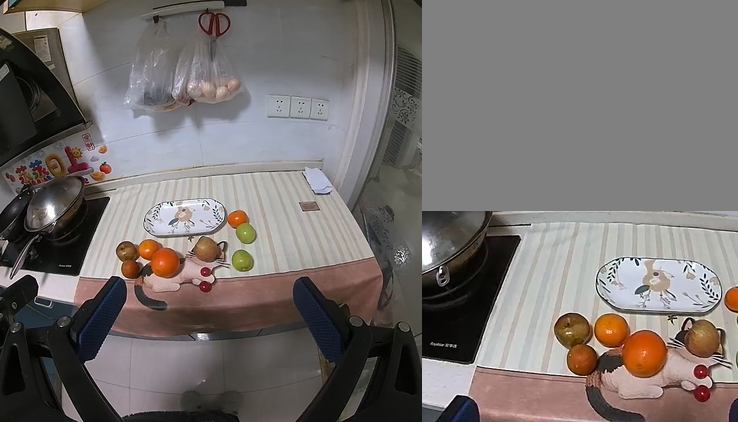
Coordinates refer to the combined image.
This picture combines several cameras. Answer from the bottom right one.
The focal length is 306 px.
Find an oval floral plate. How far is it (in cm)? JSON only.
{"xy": [658, 284], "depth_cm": 68.1}
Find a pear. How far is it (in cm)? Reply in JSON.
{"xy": [703, 337], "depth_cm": 53.2}
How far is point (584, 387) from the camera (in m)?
0.535
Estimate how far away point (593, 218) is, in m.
0.838
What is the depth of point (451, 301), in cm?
65.3
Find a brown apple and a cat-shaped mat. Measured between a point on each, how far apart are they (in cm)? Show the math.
Brown apple: at (572, 329), depth ≈ 55.2 cm
Cat-shaped mat: at (641, 383), depth ≈ 53.5 cm
Offset across the image ≈ 15.7 cm
Depth offset = 55.2 − 53.5 = 1.7 cm
Distance = √(offset across the image² + depth offset²) = √(15.7² + 1.7²) = 15.8 cm
